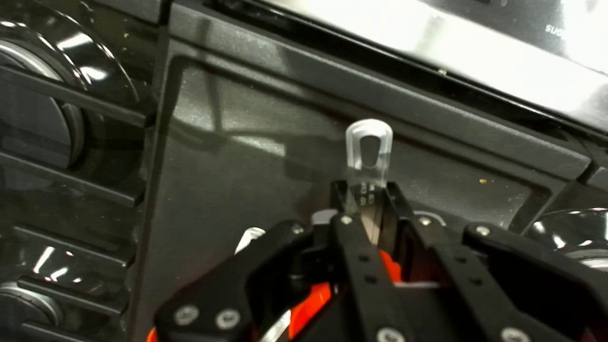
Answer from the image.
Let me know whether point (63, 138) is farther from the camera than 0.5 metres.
No.
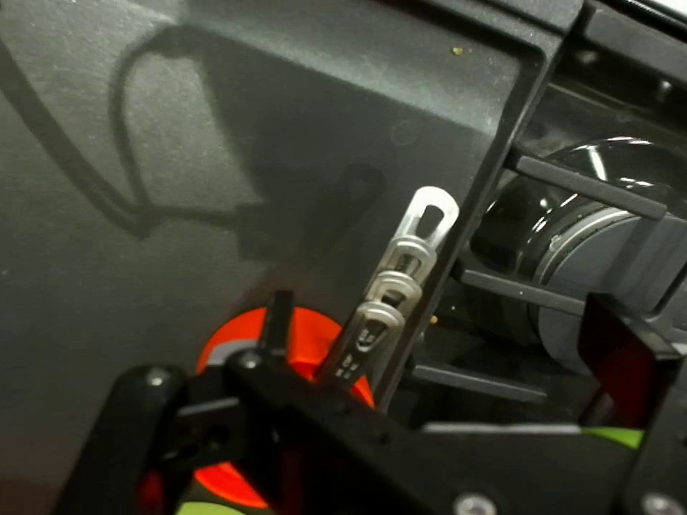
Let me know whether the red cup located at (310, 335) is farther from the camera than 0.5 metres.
No.
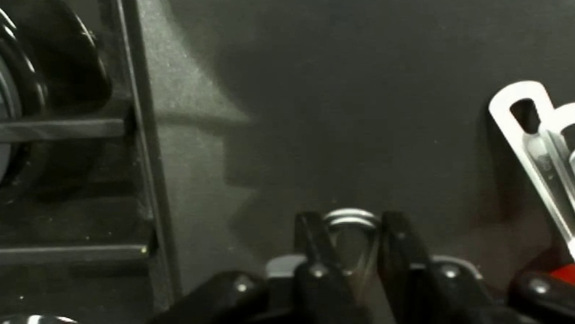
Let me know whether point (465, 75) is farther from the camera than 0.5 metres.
No.
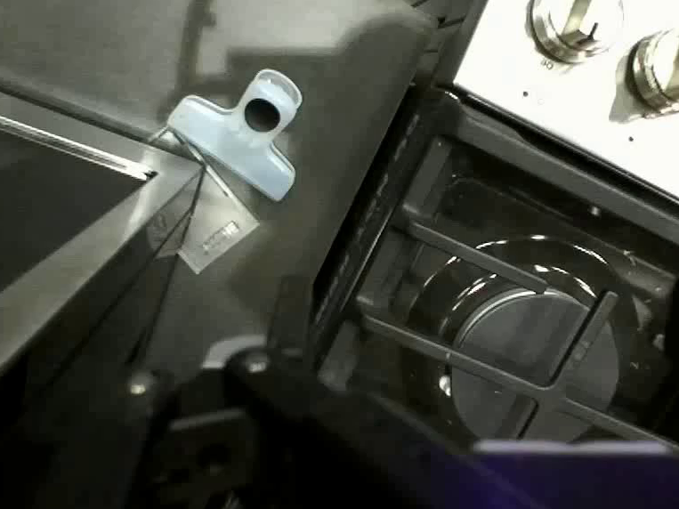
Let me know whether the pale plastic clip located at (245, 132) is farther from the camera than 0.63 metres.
No.
